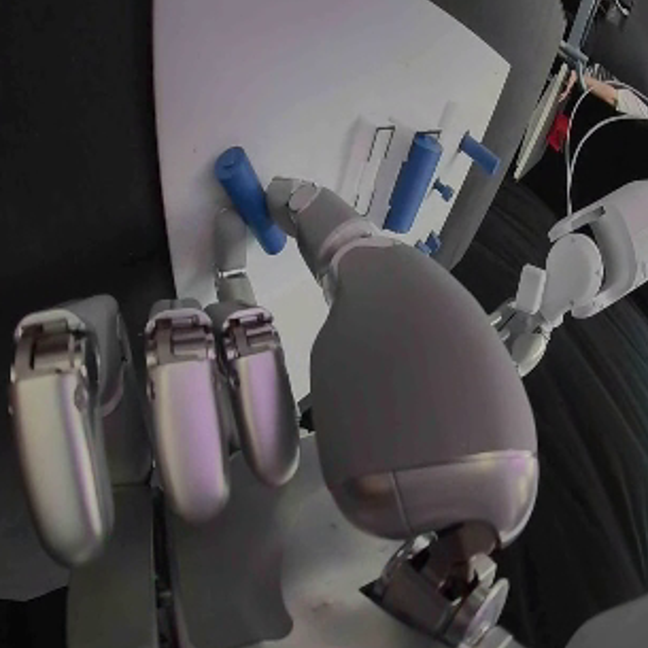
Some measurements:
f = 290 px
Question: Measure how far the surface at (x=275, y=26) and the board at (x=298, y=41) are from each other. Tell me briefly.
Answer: Best guess: 0.5 inches.

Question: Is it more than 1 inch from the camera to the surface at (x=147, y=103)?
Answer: yes

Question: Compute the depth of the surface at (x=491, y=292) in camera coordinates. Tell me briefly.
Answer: About 48.4 inches.

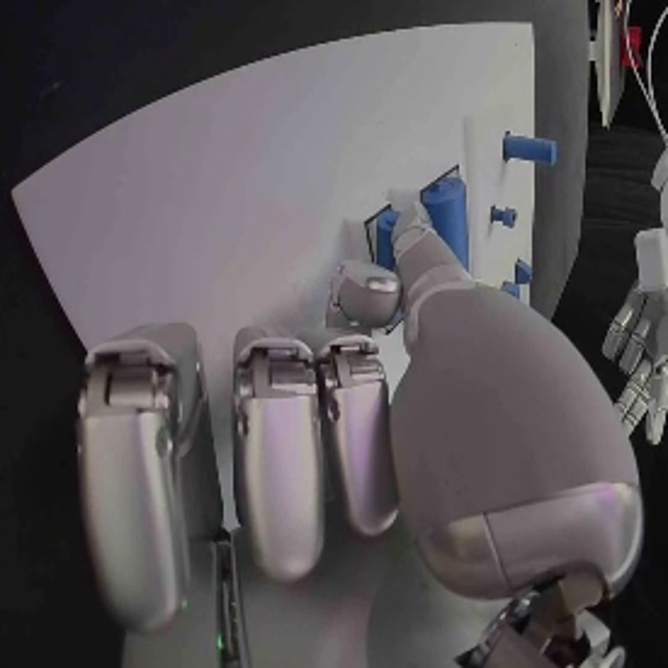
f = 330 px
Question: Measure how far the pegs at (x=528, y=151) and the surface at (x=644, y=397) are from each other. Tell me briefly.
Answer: Best guess: 10.2 inches.

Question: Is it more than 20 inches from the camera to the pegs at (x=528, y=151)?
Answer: no

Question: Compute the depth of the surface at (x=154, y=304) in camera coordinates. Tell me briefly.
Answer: About 4.2 inches.

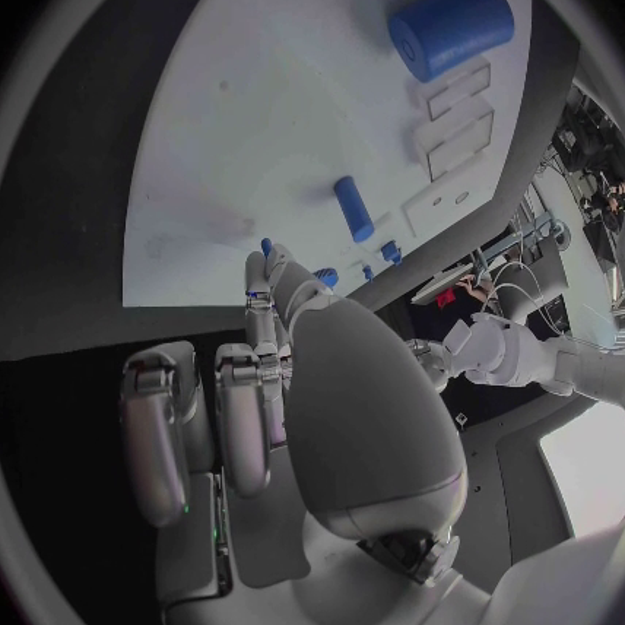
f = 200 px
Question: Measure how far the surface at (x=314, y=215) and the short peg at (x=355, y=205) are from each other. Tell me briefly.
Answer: Best guess: 2.2 inches.

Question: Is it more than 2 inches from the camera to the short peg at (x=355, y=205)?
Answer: yes

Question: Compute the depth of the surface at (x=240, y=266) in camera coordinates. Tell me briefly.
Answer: About 7.7 inches.

